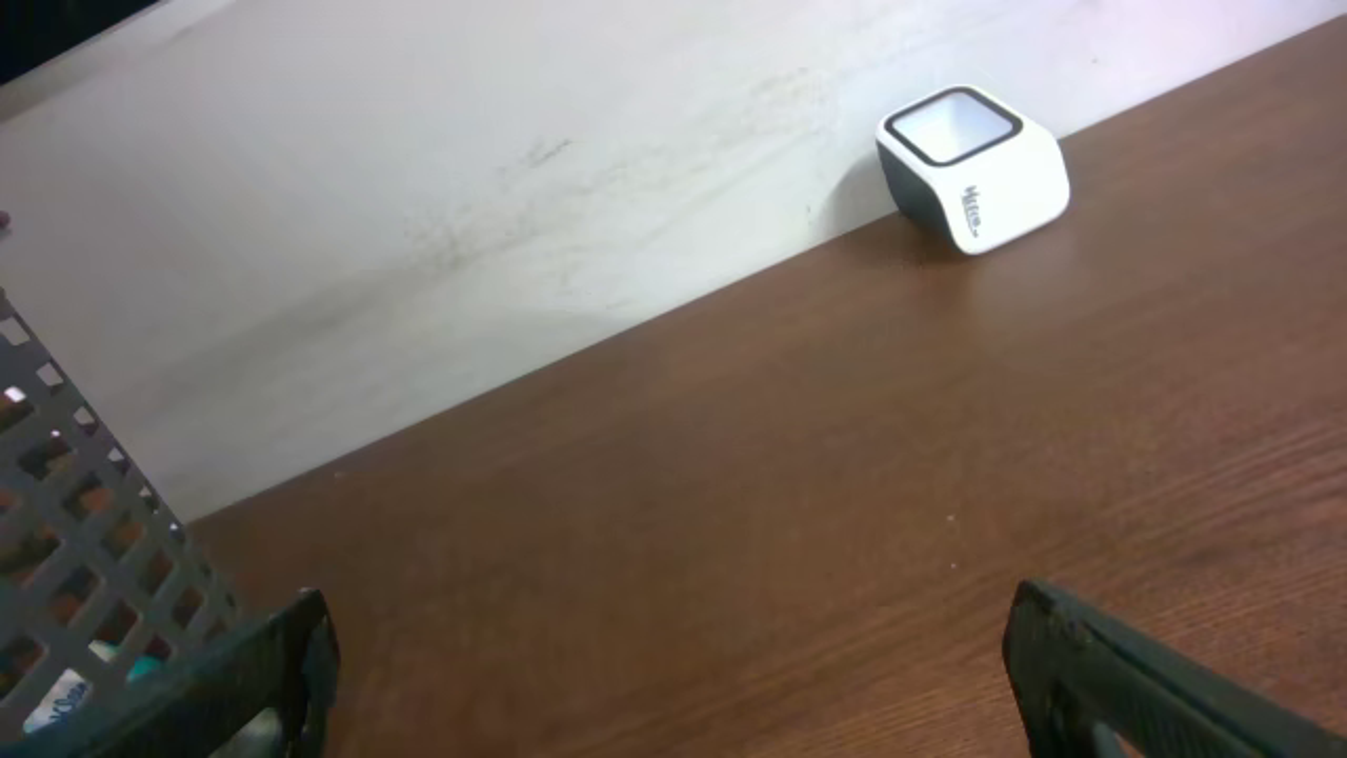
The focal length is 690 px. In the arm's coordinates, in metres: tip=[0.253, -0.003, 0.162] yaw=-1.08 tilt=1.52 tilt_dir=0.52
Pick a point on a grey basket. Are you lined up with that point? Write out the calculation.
Grey basket: at (110, 580)
Going straight down, the gripper lands: below the image
Error right in the image ≈ -0.273 m
Error up in the image ≈ 0.139 m
Image right, in the arm's axes = (cos(yaw), sin(yaw)) = (cos(-1.08), sin(-1.08)) = (0.471, -0.882)
Image up, in the arm's axes = (-sin(yaw), cos(yaw)) = (0.882, 0.471)
Move = error right * image right + error up * image up = -0.273 * (0.471, -0.882) + 0.139 * (0.882, 0.471) = (-0.006, 0.306) m
New position = tip + move = (0.253, -0.003) + (-0.006, 0.306) = (0.247, 0.303) m
Length of the move = sqrt((-0.006)^2 + 0.306^2) = 0.306 m
Lined up (within 0.02 m)? 0.306 >= 0.02, so no
